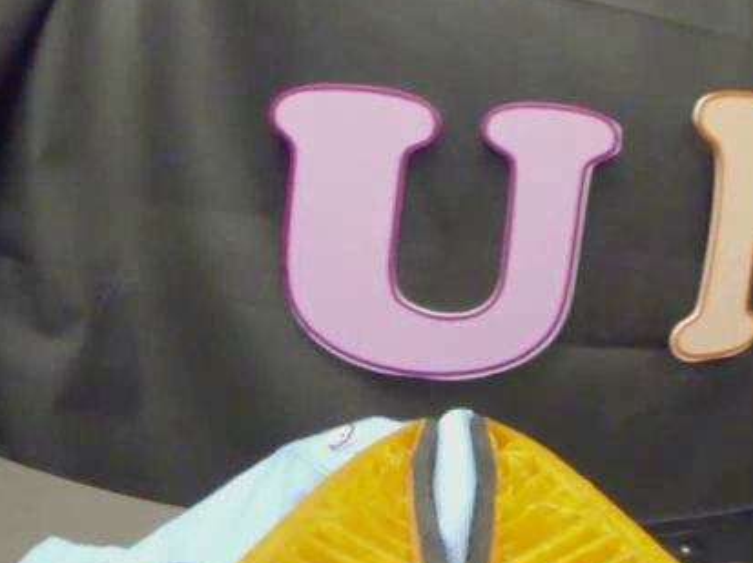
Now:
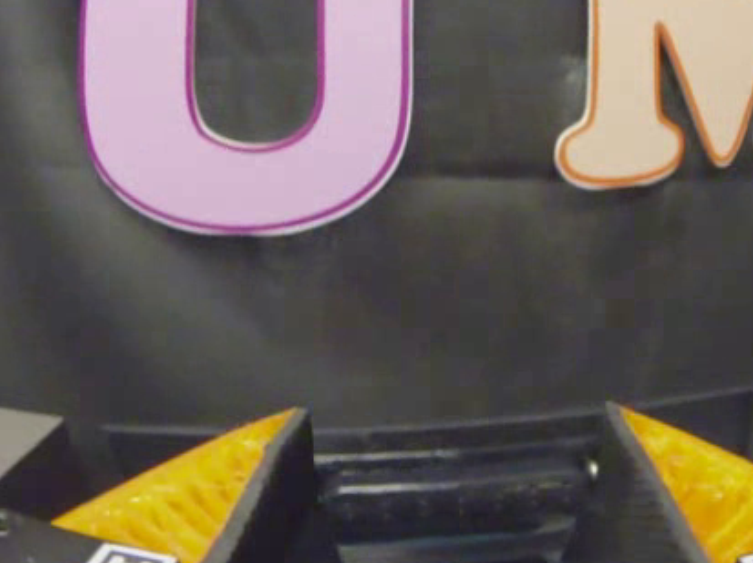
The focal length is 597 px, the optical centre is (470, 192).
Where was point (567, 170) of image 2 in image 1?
[677, 349]
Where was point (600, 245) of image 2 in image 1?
[688, 396]
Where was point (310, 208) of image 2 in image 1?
[479, 363]
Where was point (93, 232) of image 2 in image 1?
[288, 366]
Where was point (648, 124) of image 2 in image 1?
[737, 315]
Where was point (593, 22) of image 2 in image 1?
[712, 240]
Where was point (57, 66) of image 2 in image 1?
[256, 217]
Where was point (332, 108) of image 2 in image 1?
[509, 294]
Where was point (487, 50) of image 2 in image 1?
[630, 252]
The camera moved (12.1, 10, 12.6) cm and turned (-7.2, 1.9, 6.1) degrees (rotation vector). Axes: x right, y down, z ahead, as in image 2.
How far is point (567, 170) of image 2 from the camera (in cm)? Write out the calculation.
Match in image 1: (677, 349)
Lens distortion: too large to triangulate
Estimated depth ≈ 43.9 cm
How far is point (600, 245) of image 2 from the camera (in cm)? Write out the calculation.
Match in image 1: (688, 396)
Lens distortion: too large to triangulate
Estimated depth ≈ 45.1 cm
